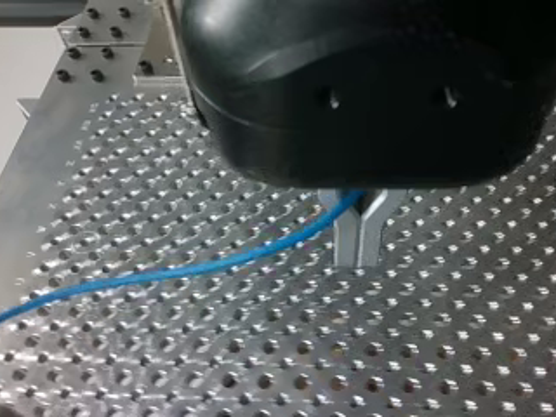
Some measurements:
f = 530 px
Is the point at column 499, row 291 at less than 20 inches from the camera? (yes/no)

Yes.

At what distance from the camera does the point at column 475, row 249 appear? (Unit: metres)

0.333 metres.

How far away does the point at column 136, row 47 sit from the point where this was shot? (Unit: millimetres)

486 millimetres.

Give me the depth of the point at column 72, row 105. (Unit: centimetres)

44.7 centimetres.

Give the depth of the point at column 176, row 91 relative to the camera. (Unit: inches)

17.6 inches.

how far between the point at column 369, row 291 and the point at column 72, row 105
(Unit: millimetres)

288 millimetres.

